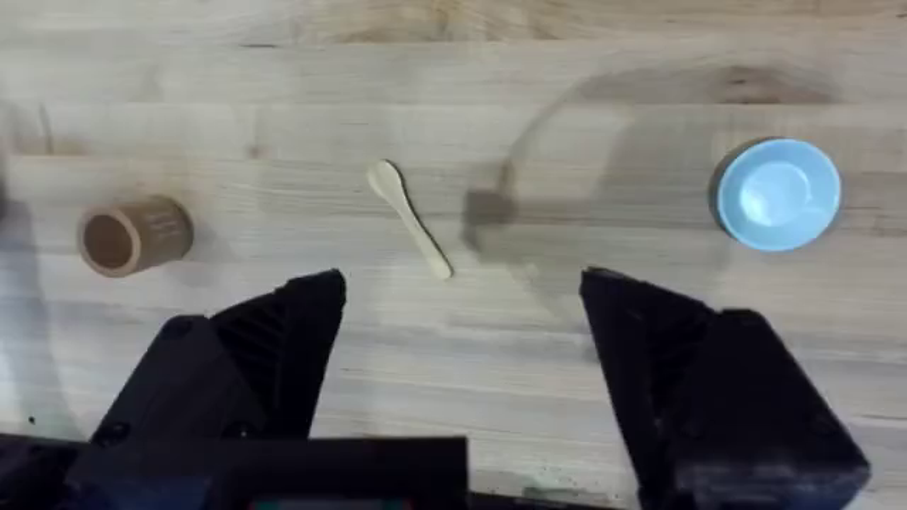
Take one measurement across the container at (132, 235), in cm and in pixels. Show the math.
True size ≈ 5.8 cm
Opposite edges: (125, 201), (146, 270)
Size in the image = √((146 - 125)² + (270 - 201)²) = 72 px
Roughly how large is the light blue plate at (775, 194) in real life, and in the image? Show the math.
True size ≈ 8.1 cm
Opposite edges: (775, 138), (775, 251)
Size in the image = 251 - 138 = 113 px
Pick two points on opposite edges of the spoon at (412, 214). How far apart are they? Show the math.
True size ≈ 10.9 cm
Opposite edges: (374, 163), (454, 271)
Size in the image = √((454 - 374)² + (271 - 163)²) = 134 px
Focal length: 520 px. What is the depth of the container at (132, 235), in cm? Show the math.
Distance from the camera = focal length · true size / size in the image = 520 · 5.8 / 72 = 41.9 cm
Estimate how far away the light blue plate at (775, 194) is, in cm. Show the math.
Distance from the camera = focal length · true size / size in the image = 520 · 8.1 / 113 = 37.3 cm
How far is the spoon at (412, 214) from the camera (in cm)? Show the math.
Distance from the camera = focal length · true size / size in the image = 520 · 10.9 / 134 = 42.3 cm
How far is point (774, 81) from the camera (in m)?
0.36
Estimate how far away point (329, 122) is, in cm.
42.0
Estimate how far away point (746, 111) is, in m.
0.37
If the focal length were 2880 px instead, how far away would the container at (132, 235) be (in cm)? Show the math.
Distance from the camera = focal length · true size / size in the image = 2880 · 5.8 / 72 = 232.0 cm
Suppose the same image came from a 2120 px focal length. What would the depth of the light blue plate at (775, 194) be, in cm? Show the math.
Distance from the camera = focal length · true size / size in the image = 2120 · 8.1 / 113 = 152.0 cm
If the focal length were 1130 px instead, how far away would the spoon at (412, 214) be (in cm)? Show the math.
Distance from the camera = focal length · true size / size in the image = 1130 · 10.9 / 134 = 91.9 cm
